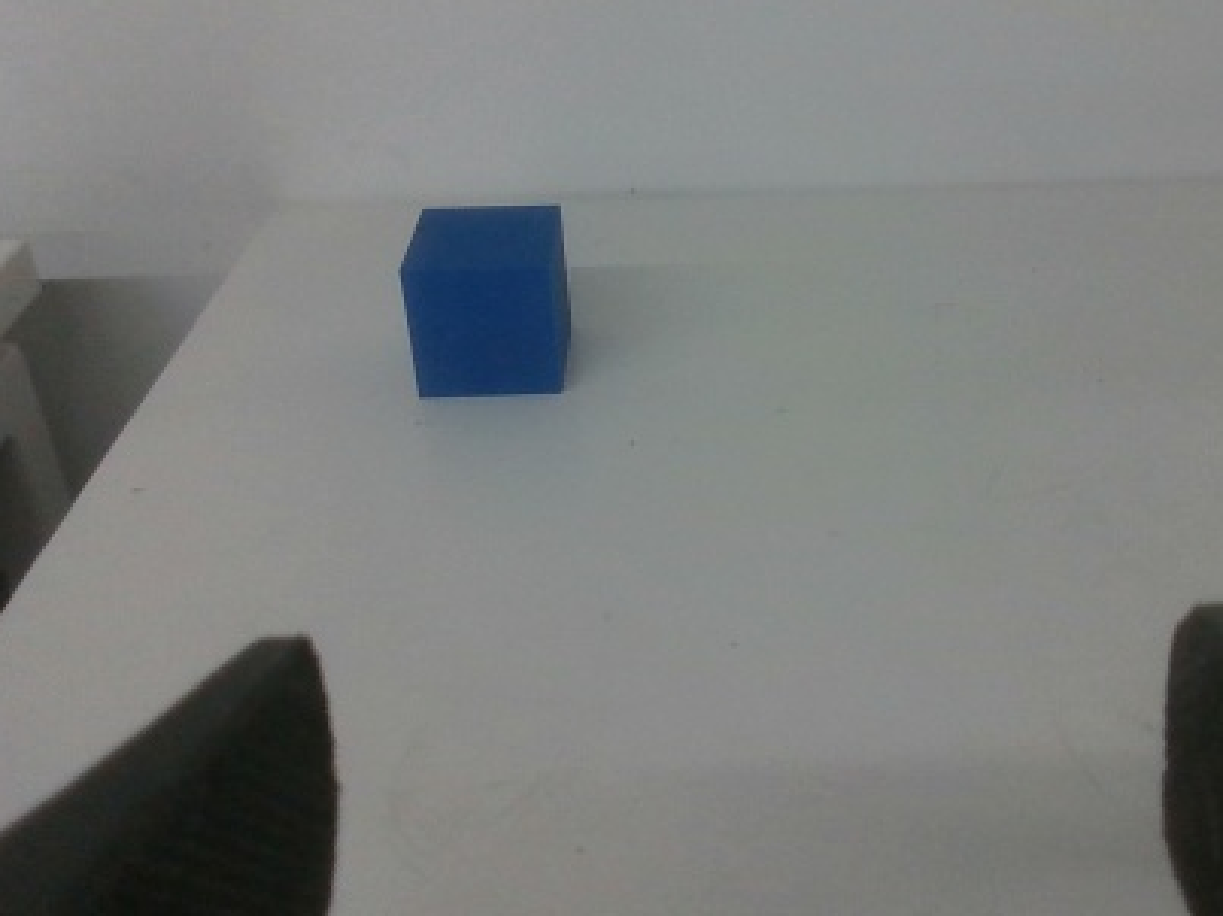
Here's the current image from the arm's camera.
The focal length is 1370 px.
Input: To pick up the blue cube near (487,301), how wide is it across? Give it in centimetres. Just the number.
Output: 5.7
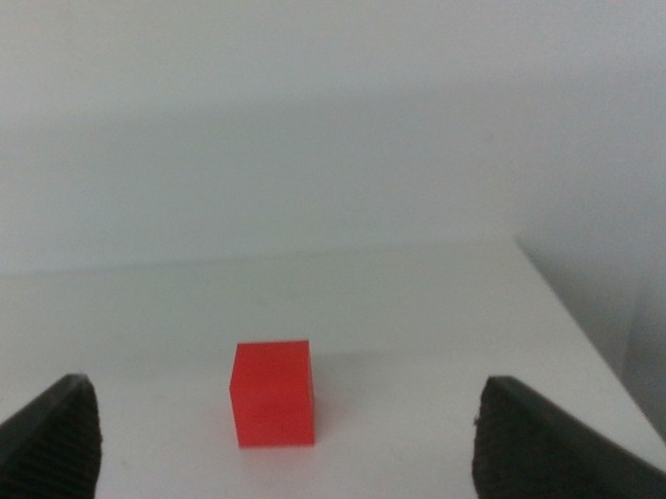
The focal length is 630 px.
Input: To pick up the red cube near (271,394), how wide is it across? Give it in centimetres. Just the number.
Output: 5.0
